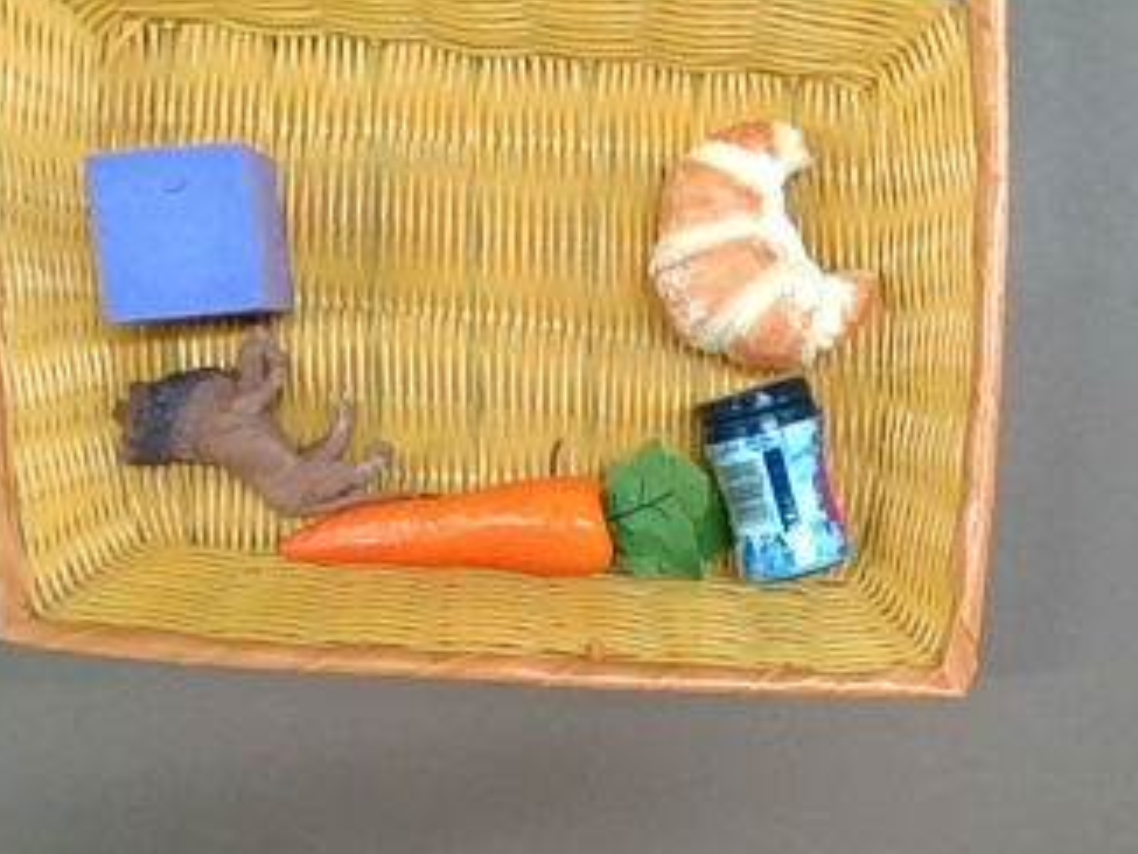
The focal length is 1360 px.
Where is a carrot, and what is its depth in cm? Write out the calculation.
Position in the image: (537, 526)
Edges: (302, 526), (607, 526)
Apparent size = 607 - 302 = 305 px
True size ~ 12.9 cm
Depth = focal length * true size / apparent size = 1360 * 12.9 / 305 = 57.5 cm
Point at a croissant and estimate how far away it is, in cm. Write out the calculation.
Position in the image: (740, 281)
Edges: (695, 149), (808, 363)
Apparent size = sqrt((808 - 695)**2 + (363 - 149)**2) = 242 px
True size ~ 9.5 cm
Depth = focal length * true size / apparent size = 1360 * 9.5 / 242 = 53.4 cm
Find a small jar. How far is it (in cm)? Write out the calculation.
Position in the image: (765, 435)
Edges: (750, 389), (801, 575)
Apparent size = sqrt((801 - 750)**2 + (575 - 389)**2) = 193 px
True size ~ 7.8 cm
Depth = focal length * true size / apparent size = 1360 * 7.8 / 193 = 55.0 cm
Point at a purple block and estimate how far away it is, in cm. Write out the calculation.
Position in the image: (187, 225)
Edges: (181, 148), (195, 315)
Apparent size = sqrt((195 - 181)**2 + (315 - 148)**2) = 168 px
True size ~ 6.2 cm
Depth = focal length * true size / apparent size = 1360 * 6.2 / 168 = 50.2 cm
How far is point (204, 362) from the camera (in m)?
0.567
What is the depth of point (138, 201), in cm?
50.2
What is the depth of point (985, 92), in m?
0.510
